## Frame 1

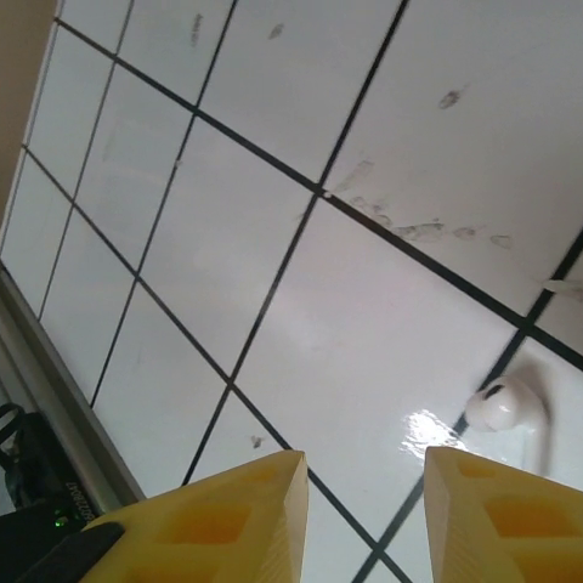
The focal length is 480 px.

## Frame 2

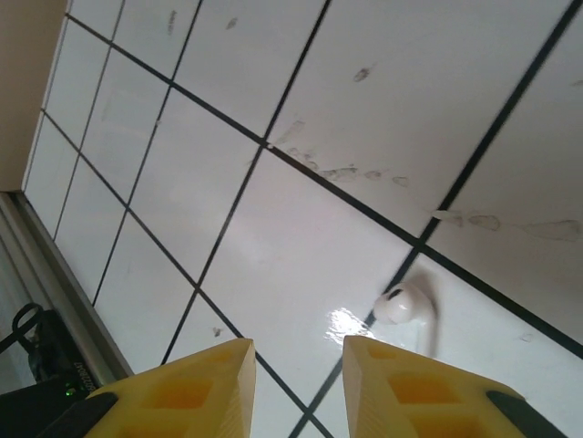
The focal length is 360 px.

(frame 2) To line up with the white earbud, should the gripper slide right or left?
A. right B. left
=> A
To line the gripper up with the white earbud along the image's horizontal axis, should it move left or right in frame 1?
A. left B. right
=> B
